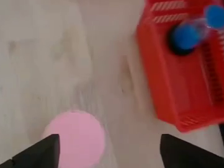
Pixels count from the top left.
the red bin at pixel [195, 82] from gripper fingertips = 22 cm
